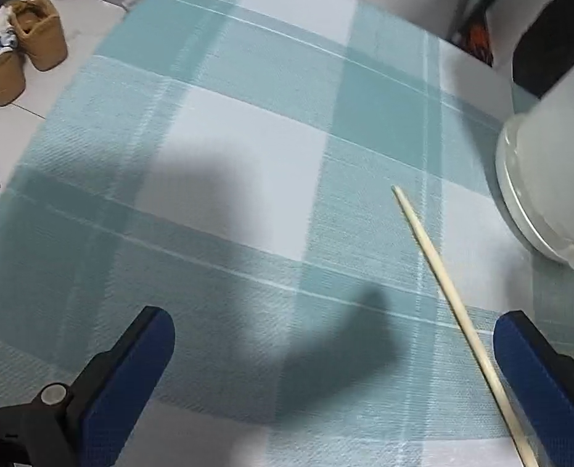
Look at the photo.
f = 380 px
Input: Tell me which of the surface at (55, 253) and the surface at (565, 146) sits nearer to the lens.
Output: surface at (55, 253)
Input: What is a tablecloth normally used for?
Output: It is used to cover and protect a table.
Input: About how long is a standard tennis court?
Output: About 24 metres
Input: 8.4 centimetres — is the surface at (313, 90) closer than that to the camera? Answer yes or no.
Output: no
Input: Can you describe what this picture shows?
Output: A thin pale stick lies on a checked green and white cloth, with dark gripper fingers at the lower edges and part of a white object at the right.
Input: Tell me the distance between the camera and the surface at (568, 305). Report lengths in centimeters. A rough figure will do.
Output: 20
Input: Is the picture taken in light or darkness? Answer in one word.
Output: Light
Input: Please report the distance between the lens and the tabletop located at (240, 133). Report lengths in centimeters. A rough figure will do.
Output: 17
